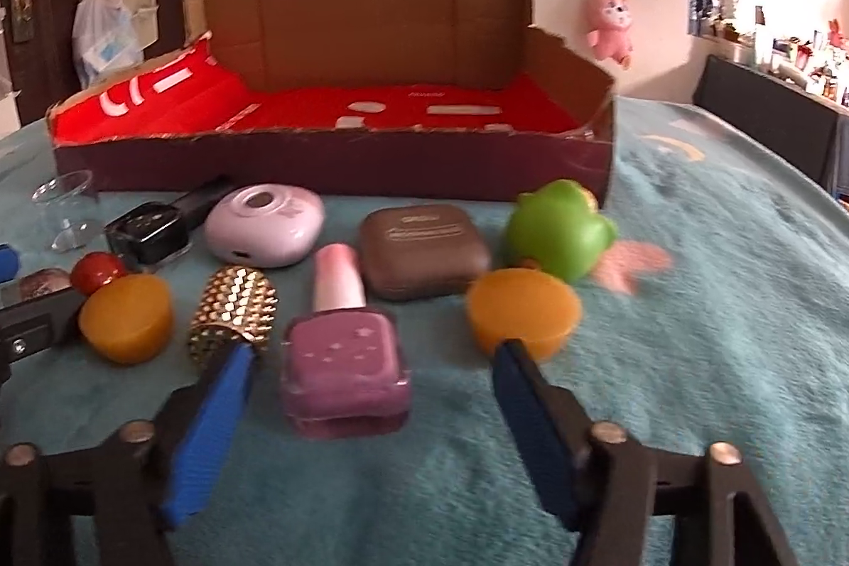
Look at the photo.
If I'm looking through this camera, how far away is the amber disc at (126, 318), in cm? 13.0 centimetres
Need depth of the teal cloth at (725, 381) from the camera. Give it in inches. 4.2 inches
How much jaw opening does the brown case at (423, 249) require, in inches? 1.9 inches
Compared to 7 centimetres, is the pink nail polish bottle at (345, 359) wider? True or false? False
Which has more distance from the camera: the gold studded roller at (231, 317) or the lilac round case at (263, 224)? The lilac round case
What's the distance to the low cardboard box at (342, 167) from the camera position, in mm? 221 millimetres
